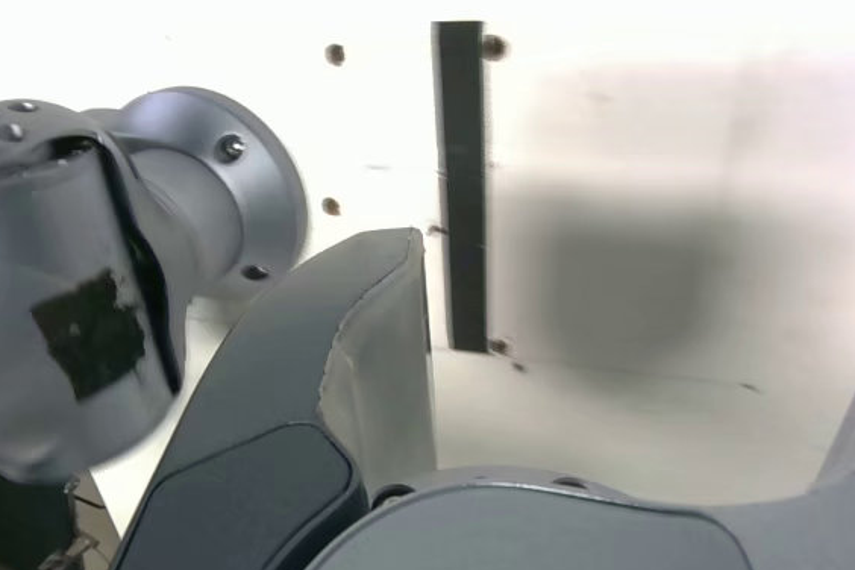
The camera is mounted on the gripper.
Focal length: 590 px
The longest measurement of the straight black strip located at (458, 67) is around 0.148 meters.
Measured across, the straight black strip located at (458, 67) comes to 0.018 meters.
